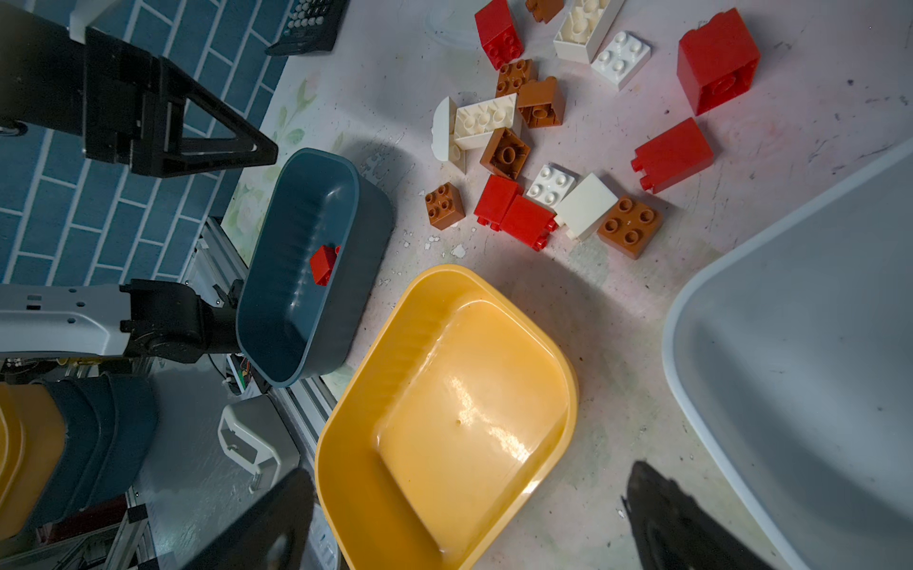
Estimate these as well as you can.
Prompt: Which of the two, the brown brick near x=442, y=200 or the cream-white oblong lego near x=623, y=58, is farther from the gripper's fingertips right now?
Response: The cream-white oblong lego

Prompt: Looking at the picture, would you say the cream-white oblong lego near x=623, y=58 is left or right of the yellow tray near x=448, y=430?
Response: Right

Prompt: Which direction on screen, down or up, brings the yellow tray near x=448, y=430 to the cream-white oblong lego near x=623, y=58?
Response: Up

